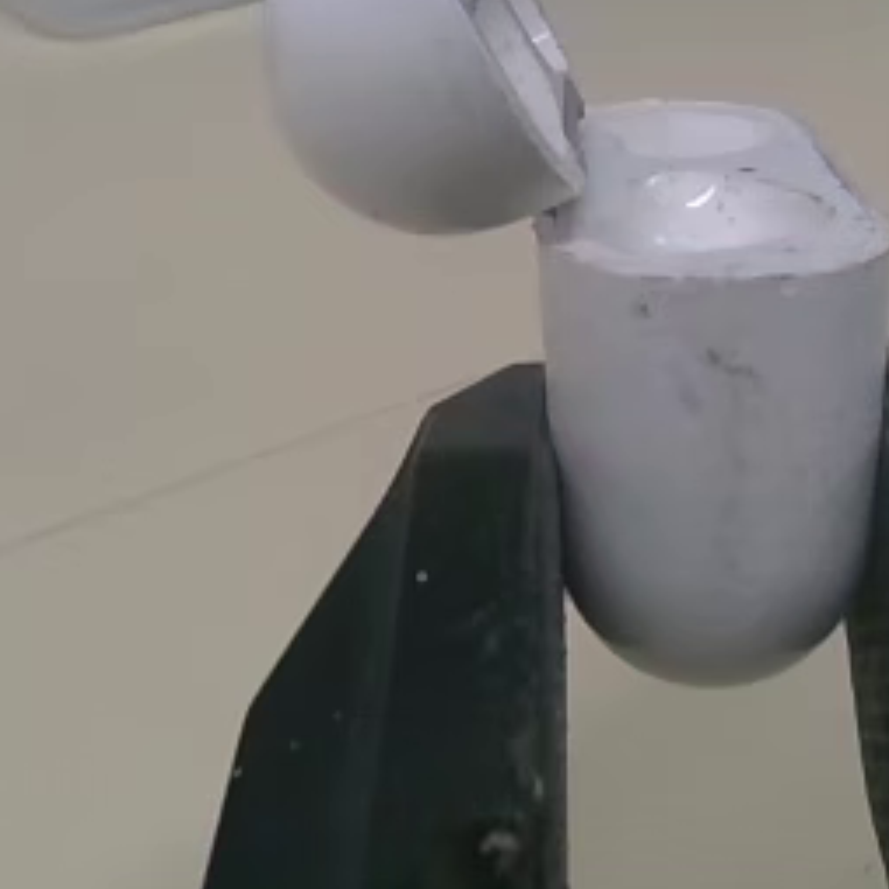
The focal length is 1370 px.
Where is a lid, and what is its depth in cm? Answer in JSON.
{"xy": [425, 96], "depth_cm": 7.3}
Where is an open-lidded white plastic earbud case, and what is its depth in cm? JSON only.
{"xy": [712, 271], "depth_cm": 7.3}
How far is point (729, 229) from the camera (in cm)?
7.5
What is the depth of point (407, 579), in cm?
6.8
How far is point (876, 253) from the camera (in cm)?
7.6
